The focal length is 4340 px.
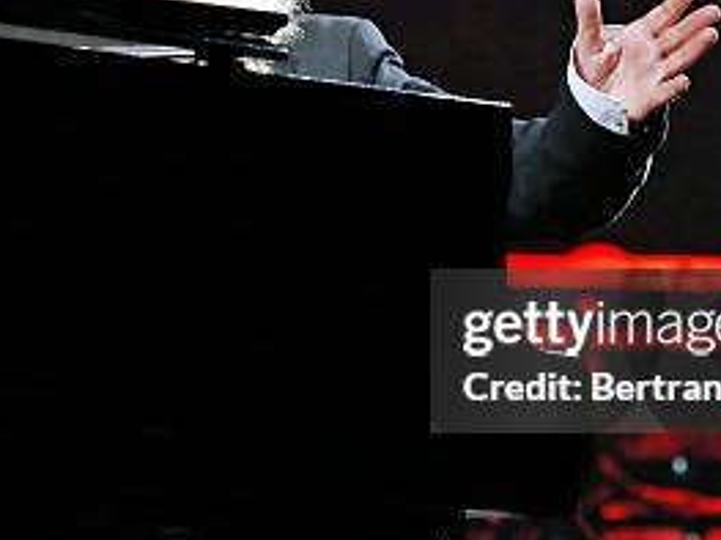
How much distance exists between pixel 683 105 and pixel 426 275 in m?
7.83

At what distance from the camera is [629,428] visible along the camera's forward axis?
11975 mm

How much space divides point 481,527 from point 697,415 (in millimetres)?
996

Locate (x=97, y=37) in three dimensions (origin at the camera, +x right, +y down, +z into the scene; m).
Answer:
(-0.20, -0.17, 3.24)

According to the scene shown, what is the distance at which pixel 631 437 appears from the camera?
12336mm

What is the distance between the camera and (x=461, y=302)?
3359mm

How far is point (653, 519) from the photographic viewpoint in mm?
12414

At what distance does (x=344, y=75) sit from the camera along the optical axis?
4321mm

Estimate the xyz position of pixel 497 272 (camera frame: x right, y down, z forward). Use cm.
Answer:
(11, 0, 338)

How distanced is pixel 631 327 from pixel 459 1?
3.61 feet

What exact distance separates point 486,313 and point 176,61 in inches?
15.2

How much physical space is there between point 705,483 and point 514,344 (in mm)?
8870

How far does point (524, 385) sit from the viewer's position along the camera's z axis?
11.6ft

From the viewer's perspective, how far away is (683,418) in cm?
1196

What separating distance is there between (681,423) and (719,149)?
1305 millimetres

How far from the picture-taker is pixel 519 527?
1172 centimetres

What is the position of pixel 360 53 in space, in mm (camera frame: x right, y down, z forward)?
(0, -216, 4325)

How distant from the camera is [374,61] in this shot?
170 inches
